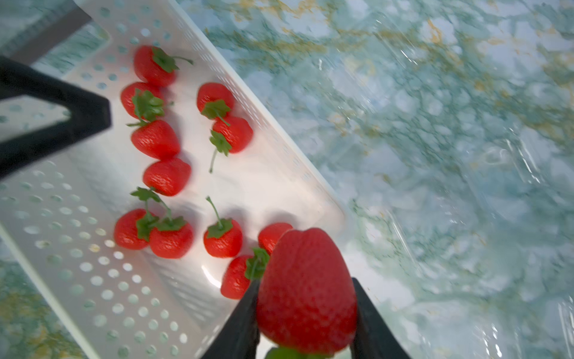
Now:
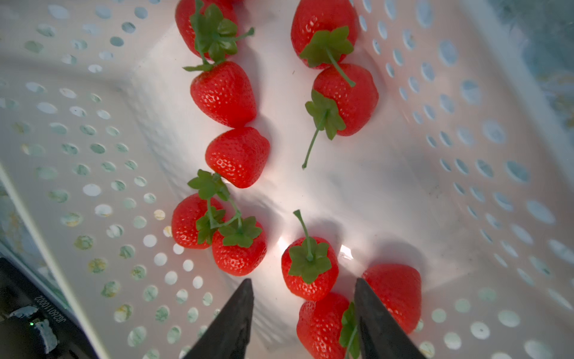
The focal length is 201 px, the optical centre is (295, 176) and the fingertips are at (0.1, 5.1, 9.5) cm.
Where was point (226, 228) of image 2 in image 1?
[160, 224]
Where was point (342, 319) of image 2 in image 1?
[246, 263]
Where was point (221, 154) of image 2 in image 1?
[155, 172]
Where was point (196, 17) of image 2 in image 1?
[135, 97]
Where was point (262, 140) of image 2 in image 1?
[185, 164]
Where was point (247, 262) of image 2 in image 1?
[178, 242]
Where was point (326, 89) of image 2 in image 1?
[217, 128]
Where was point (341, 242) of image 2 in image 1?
[245, 221]
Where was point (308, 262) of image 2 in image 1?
[219, 230]
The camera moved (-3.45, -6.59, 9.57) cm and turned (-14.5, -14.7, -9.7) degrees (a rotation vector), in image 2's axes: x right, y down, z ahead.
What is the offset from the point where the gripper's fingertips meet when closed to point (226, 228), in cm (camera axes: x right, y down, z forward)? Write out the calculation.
Same point in image 1: (160, 224)
Lens distortion: small
Corrected for the turn = (160, 224) rotated by (14.5, 14.7, 9.7) degrees = (225, 153)
Disparity in y = 153 − 228 = -75 px
Pixels from centre = 153 − 176 = -23 px
Depth = (focal length × move down − pixels from centre × move ahead) / disparity = (201 × (-6.59) − (-23) × 9.57) / (-75) = (-1324.59 − (-220.11)) / (-75) = -1104.48 / (-75) = 14.7 cm
Right of the camera ≈ -5.1 cm
Down from the camera ≈ 3.6 cm
From the fingertips = (right, down, depth) − fingertips = (-5.1, 3.6, 14.7) − (0.1, 5.1, 9.5) = (-5.2, -1.5, 5.2) cm
Between the fingers? no
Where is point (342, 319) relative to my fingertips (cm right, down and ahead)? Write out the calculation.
Same point in image 1: (246, 263)
Lens distortion: small
Corrected for the turn = (246, 263) rotated by (14.5, 14.7, 9.7) degrees = (292, 201)
Disparity in y = 201 − 319 = -118 px
Pixels from centre = 201 − 176 = 25 px
Depth = (focal length × move down − pixels from centre × move ahead) / disparity = (201 × (-6.59) − 25 × 9.57) / (-118) = (-1324.59 − 239.25) / (-118) = -1563.84 / (-118) = 13.3 cm
Right of the camera ≈ 3.0 cm
Down from the camera ≈ 8.9 cm
From the fingertips = (right, down, depth) − fingertips = (3.0, 8.9, 13.3) − (0.1, 5.1, 9.5) = (2.9, 3.8, 3.8) cm
Between the fingers? no
